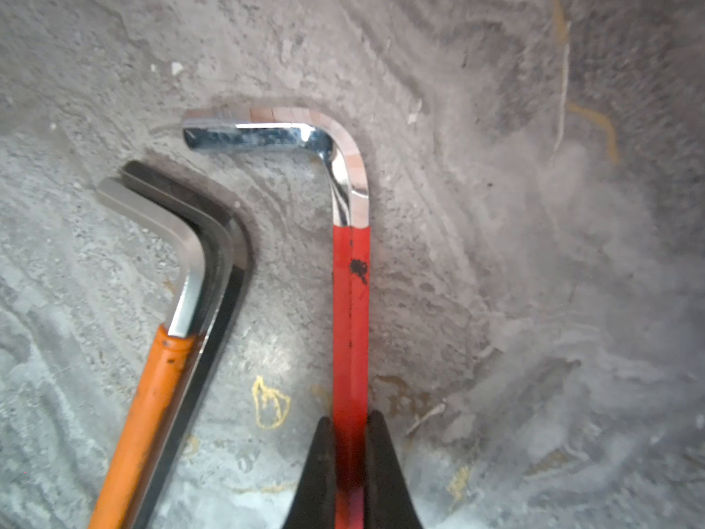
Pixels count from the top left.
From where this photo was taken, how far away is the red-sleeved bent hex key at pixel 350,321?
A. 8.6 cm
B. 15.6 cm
A
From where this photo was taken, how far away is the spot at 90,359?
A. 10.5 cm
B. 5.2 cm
A
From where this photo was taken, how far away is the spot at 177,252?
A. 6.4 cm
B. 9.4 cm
B
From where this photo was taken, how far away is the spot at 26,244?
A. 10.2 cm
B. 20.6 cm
A
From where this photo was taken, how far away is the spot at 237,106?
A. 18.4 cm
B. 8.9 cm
B
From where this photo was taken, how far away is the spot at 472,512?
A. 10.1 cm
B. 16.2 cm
A
